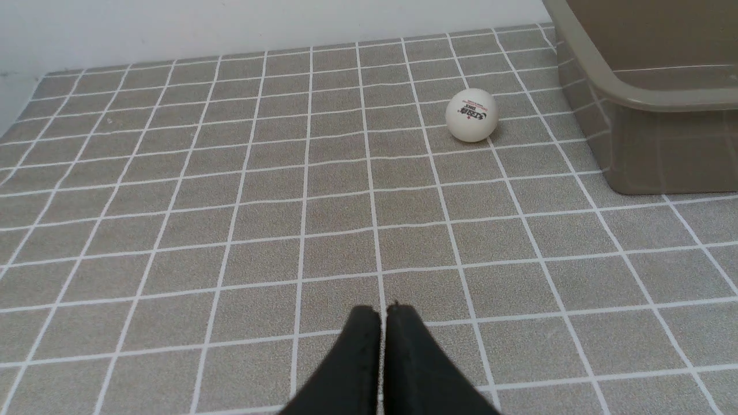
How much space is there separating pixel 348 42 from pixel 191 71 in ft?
0.55

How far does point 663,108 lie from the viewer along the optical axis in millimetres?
280

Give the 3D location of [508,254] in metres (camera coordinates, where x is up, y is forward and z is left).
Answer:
(-0.025, 0.324, -0.085)

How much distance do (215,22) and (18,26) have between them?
0.19 meters

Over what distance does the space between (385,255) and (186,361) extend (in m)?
0.13

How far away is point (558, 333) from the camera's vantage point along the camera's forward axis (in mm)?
278

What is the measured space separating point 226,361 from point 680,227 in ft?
0.96

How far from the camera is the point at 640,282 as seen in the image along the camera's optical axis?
306 mm

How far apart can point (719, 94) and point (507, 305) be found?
0.522 feet

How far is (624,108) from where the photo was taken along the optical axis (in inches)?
11.97

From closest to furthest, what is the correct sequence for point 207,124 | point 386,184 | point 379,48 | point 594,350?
point 594,350 < point 386,184 < point 207,124 < point 379,48

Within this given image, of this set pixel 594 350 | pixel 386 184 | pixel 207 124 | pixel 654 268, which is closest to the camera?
pixel 594 350

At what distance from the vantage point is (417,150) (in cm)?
41.1

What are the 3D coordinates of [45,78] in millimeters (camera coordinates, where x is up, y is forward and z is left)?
(137, 528, 329)

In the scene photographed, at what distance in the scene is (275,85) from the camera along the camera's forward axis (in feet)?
1.66

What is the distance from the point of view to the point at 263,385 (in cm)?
26.1

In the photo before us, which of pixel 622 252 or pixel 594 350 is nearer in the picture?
pixel 594 350

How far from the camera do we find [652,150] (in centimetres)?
32.6

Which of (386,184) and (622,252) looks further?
(386,184)

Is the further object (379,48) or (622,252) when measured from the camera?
(379,48)

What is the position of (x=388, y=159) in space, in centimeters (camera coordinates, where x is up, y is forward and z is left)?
(4.2, 40.3, -1.3)

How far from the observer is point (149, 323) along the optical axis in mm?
292

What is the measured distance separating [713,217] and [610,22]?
203 mm
